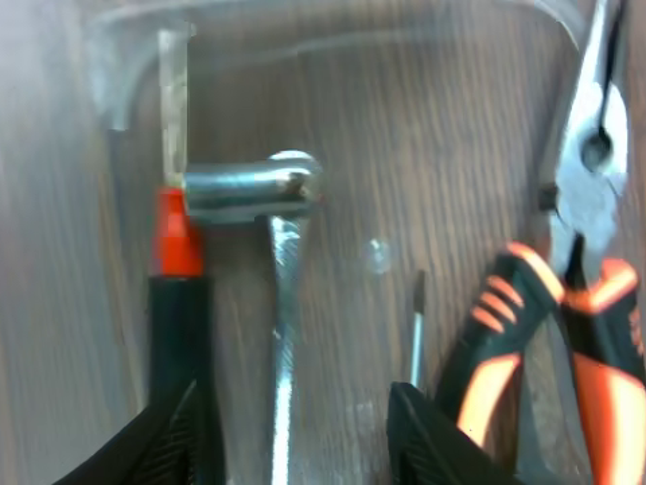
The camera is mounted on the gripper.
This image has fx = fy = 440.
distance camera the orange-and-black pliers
about 11.7 cm
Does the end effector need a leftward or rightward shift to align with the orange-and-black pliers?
right
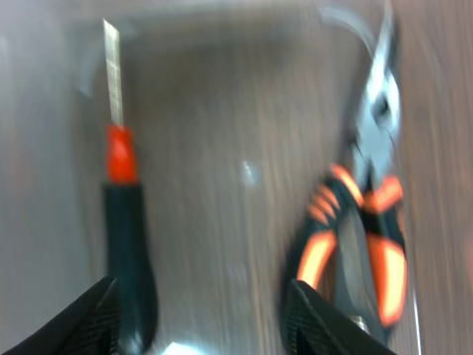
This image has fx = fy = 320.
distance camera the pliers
about 14.3 cm
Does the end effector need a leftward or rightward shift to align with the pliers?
right
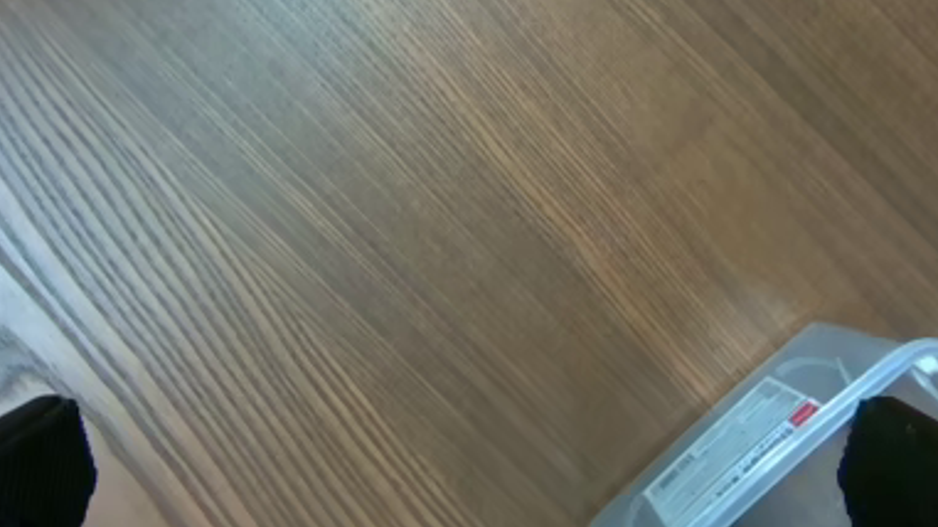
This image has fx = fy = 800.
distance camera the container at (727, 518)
about 30.0 cm
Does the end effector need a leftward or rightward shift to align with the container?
right
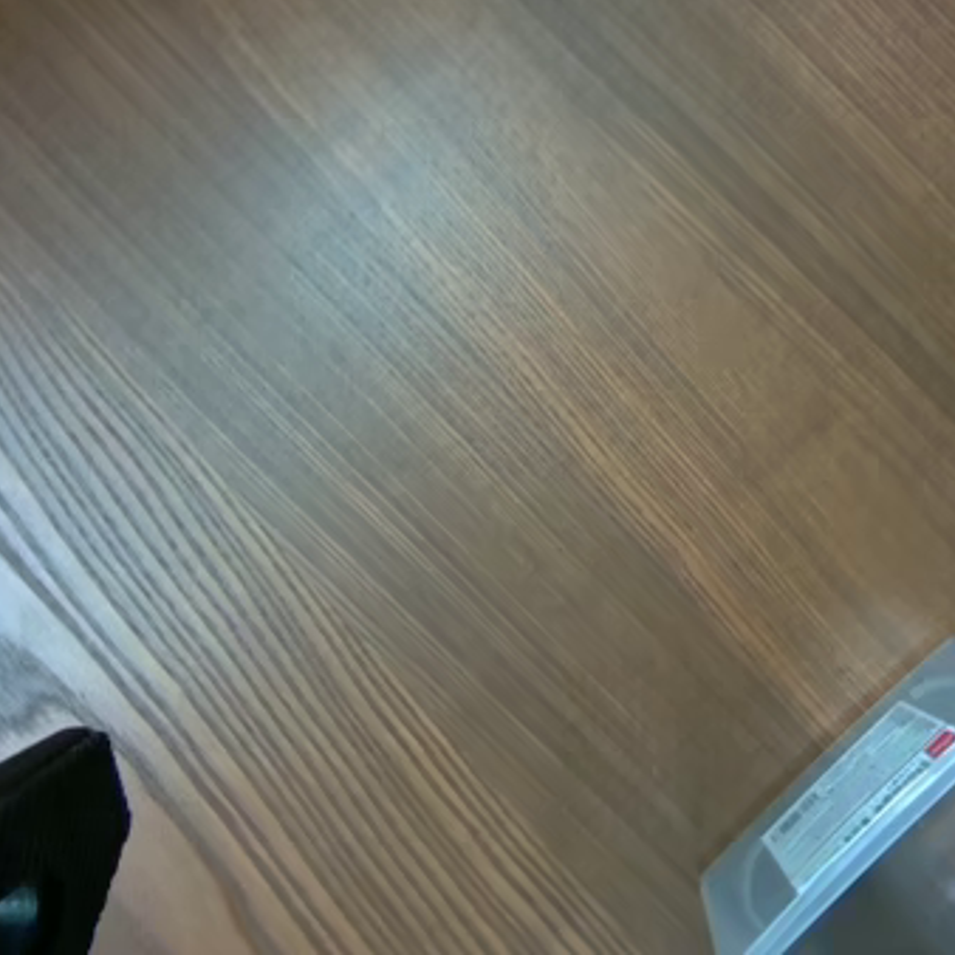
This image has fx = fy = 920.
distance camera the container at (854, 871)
about 30.0 cm
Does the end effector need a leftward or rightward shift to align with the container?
right
